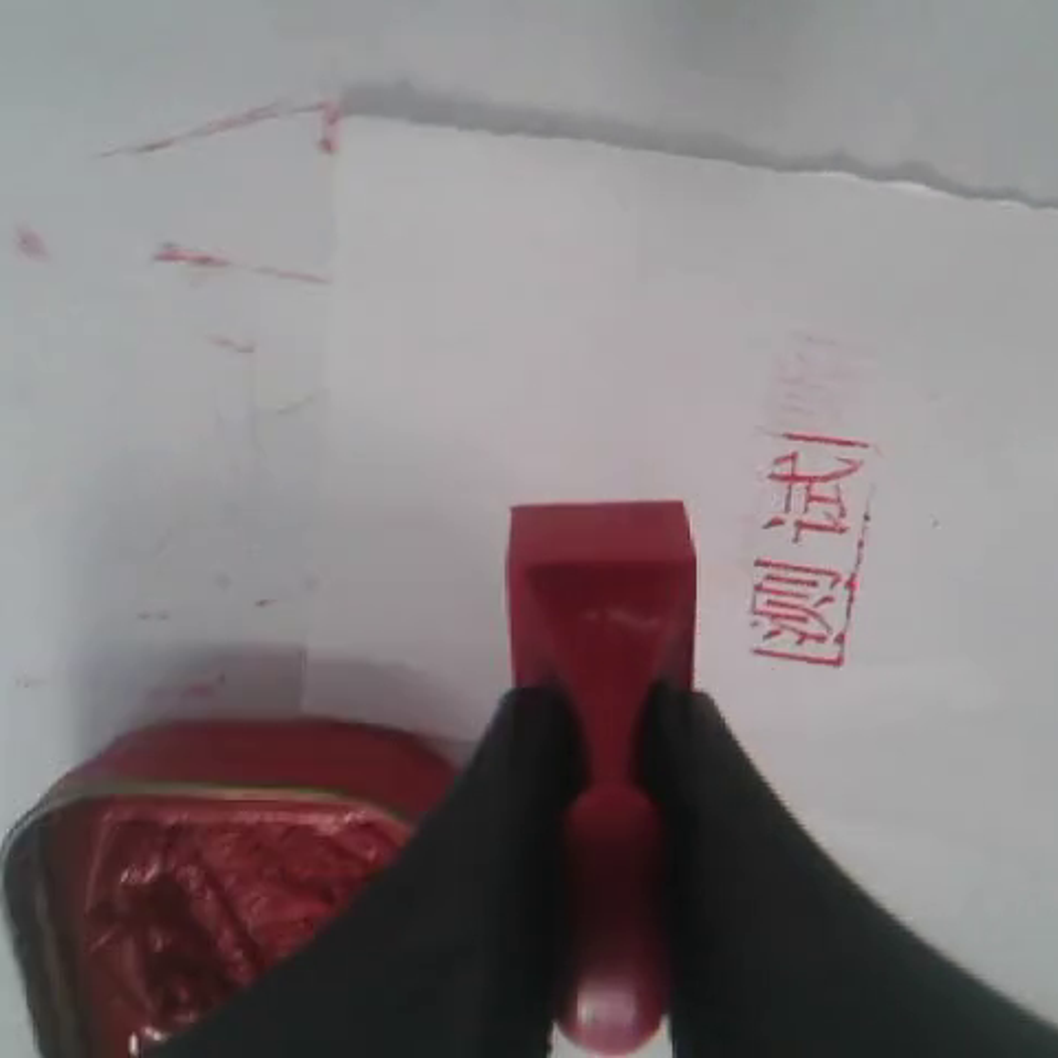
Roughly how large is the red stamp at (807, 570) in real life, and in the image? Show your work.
Real size ≈ 4.1 cm
Edge pixels: (797, 660), (823, 436)
Apparent size = √((823 − 797)² + (660 − 436)²) = 226 px
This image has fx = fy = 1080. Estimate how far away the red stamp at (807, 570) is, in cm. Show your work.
Distance from the camera = focal length × real size ÷ apparent size = 1080 × 4.1 ÷ 226 = 19.6 cm
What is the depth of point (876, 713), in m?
0.193
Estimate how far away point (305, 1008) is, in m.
0.063
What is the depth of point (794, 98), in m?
0.163
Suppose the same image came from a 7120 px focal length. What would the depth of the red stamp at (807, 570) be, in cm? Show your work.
Distance from the camera = focal length × real size ÷ apparent size = 7120 × 4.1 ÷ 226 = 129.2 cm
